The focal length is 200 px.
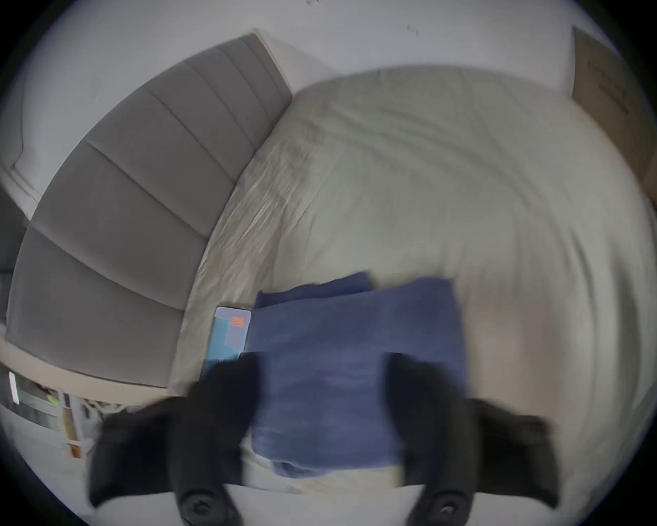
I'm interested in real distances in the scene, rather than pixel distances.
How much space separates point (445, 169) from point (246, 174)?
0.445m

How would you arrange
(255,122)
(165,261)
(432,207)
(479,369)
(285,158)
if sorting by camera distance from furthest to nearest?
(255,122)
(285,158)
(165,261)
(432,207)
(479,369)

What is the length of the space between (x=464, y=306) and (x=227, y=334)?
1.041ft

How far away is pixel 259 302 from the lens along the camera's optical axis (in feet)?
0.889

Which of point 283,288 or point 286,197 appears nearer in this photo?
point 283,288

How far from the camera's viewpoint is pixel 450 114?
31.8 cm

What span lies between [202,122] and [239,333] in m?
0.462

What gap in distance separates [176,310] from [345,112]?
0.605m

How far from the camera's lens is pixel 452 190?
0.248 metres

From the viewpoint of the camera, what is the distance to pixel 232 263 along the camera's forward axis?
0.333 m

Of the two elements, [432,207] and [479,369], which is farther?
[432,207]

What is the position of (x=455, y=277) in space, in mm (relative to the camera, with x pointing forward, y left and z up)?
(204, -146, -16)

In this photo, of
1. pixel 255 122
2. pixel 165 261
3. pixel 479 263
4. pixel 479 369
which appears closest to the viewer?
pixel 479 369

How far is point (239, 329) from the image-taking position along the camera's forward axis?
26.6 centimetres

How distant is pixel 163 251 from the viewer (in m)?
0.293

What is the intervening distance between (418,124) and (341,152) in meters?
0.179

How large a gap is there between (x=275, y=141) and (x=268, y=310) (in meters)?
0.477

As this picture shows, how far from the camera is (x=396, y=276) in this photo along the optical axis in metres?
0.230

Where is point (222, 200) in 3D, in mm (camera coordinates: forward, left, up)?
(429, 252, 152)

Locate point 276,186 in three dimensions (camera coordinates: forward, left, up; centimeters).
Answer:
(38.2, 10.3, 15.4)

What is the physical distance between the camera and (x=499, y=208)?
212 millimetres

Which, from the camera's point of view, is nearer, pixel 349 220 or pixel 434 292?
pixel 434 292

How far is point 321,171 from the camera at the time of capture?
353mm
